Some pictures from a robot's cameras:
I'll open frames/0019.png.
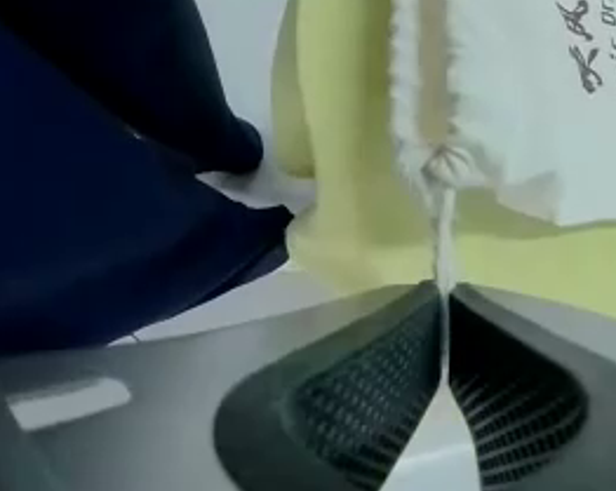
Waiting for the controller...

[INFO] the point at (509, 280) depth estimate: 15.5 cm
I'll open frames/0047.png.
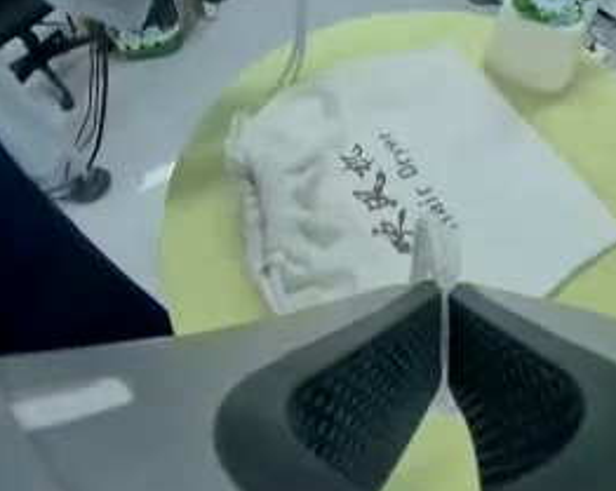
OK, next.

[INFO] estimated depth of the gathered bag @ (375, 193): 26.8 cm
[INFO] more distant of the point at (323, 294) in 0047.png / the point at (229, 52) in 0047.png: the point at (229, 52) in 0047.png
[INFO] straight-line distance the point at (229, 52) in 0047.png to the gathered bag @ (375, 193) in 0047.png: 145.0 cm
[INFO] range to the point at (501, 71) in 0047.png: 28.9 cm
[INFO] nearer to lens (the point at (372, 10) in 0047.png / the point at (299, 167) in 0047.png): the point at (299, 167) in 0047.png
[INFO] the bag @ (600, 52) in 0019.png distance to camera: 13.7 cm
